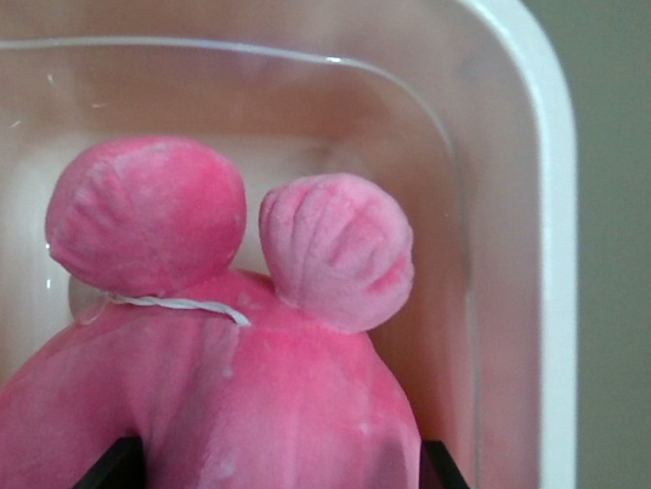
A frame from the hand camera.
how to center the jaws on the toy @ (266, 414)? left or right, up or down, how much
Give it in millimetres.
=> You point straight at the toy @ (266, 414) after moving 5 mm to the left and 22 mm up.
